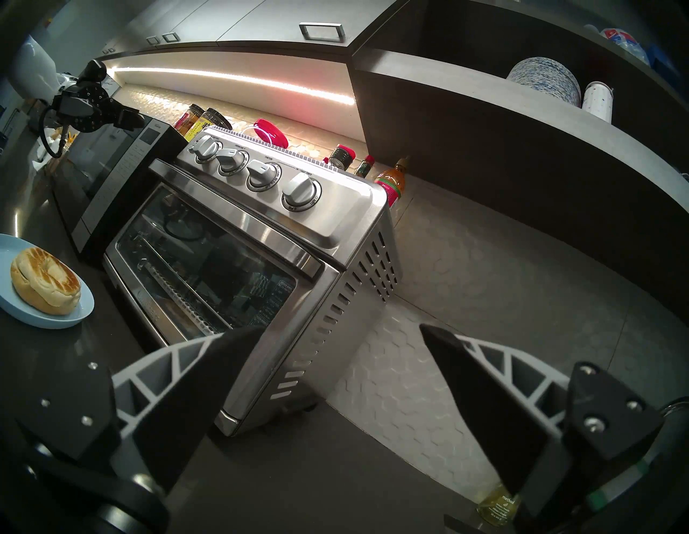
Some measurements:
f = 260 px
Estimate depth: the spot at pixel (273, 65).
63.5 centimetres

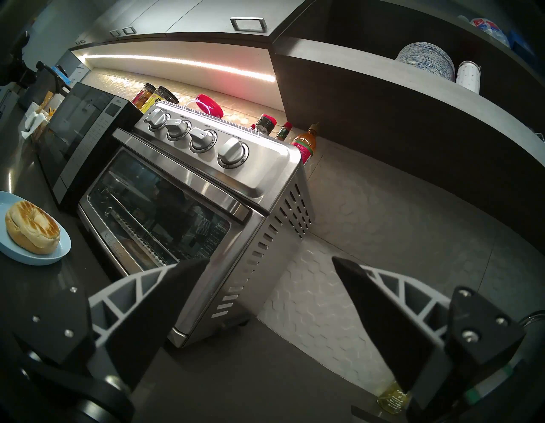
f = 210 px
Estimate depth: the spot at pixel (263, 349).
43.4 centimetres

